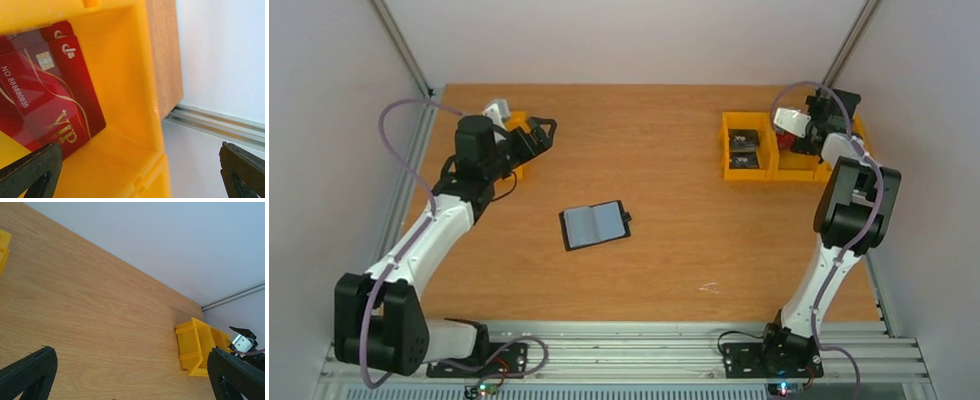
Q1. What direction, left or right, puts the gripper in line with the metal rail at [219, 124]?
A1. Right, no doubt.

Q2. Could you tell me how far to the left or right the yellow bin at [127, 119] is from the fingers?
A2. 10 millimetres left, more or less.

Q3. Tell me the along-axis distance from the gripper's tips to the metal rail at [219, 124].
A3. Close to 166 millimetres.

Q4. Give the along-axis distance from the fingertip plane to the yellow bin at [127, 119].
A4. 36 millimetres more.

